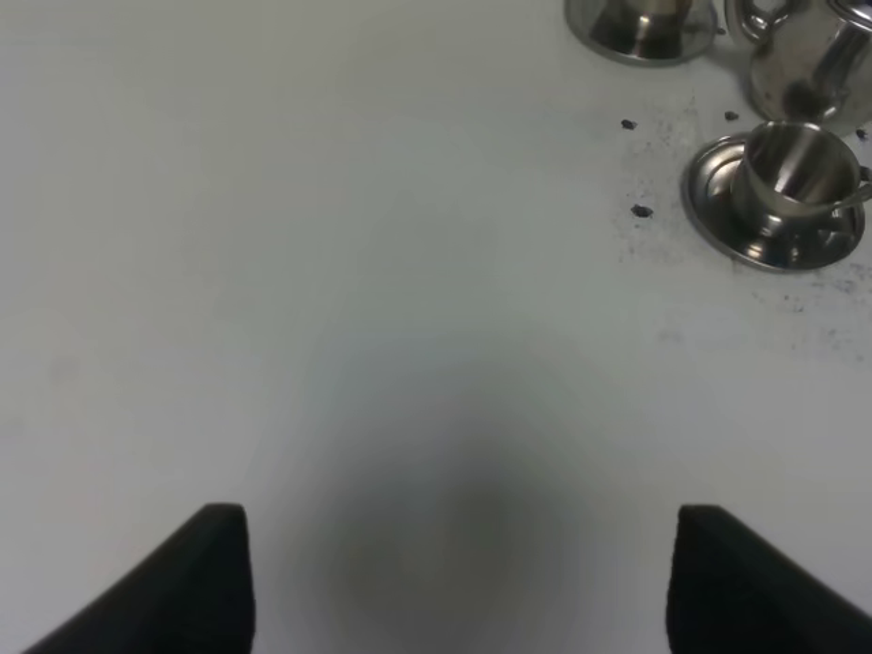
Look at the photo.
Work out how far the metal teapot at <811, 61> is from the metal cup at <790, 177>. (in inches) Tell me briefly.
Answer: Roughly 2.6 in in a straight line.
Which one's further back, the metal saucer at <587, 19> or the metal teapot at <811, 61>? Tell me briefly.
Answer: Farther: the metal saucer
